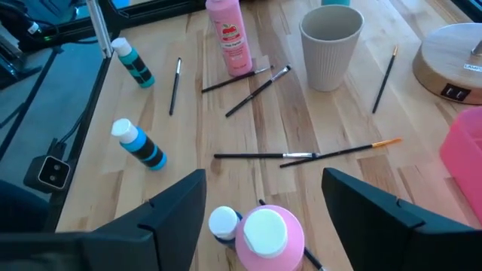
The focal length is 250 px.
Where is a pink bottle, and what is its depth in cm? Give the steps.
Location: (231, 40)
Opposite edges: (219, 38), (245, 32)
Size in the image = √((245 − 219)² + (38 − 32)²) = 27 px
Real size ≈ 4.4 cm
Depth = focal length × real size / size in the image = 250 × 4.4 / 27 = 40.7 cm
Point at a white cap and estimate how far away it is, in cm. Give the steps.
Location: (265, 229)
Opposite edges: (244, 233), (287, 233)
Size in the image = 287 − 244 = 43 px
Real size ≈ 2.7 cm
Depth = focal length × real size / size in the image = 250 × 2.7 / 43 = 15.7 cm
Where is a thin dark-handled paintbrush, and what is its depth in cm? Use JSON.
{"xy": [379, 144], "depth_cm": 33.8}
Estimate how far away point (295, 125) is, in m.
0.381
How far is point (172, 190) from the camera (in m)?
0.081
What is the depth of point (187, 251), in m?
0.079
